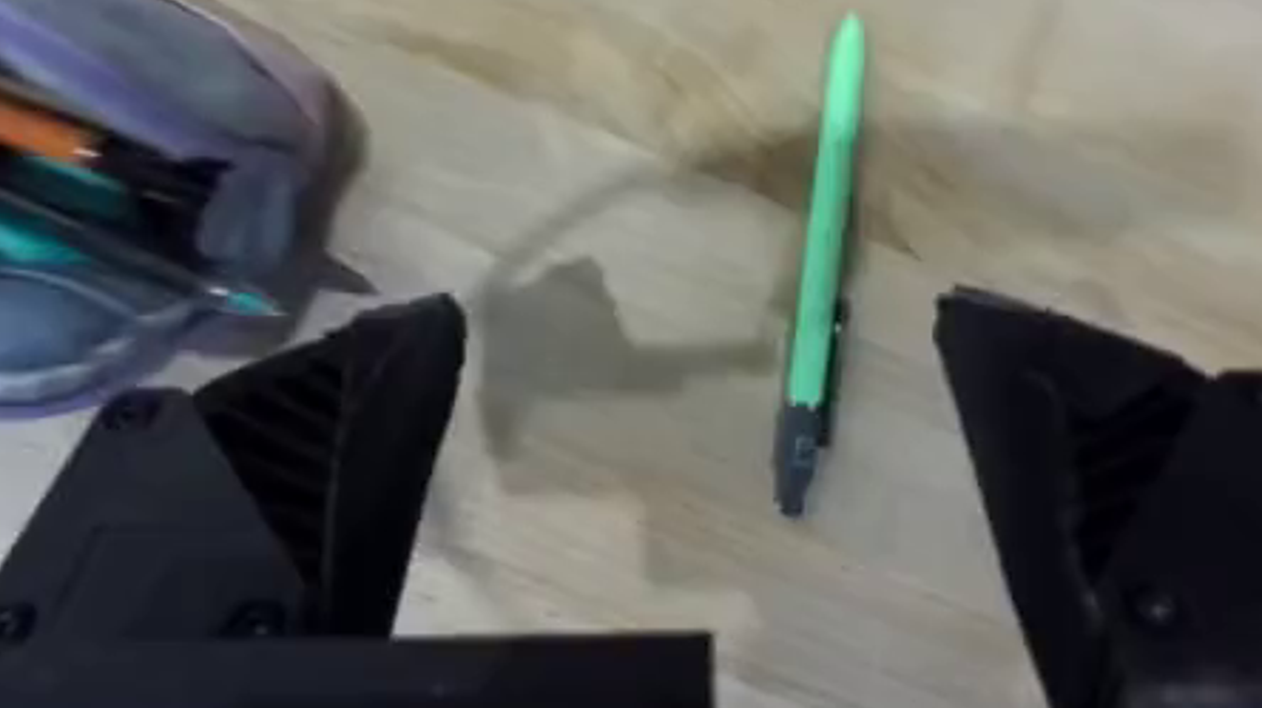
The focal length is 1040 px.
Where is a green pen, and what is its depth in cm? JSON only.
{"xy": [805, 419], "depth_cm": 29.9}
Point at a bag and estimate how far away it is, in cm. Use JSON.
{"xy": [135, 83], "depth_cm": 22.8}
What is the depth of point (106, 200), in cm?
27.4
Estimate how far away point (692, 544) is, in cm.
30.9
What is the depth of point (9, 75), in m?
0.27
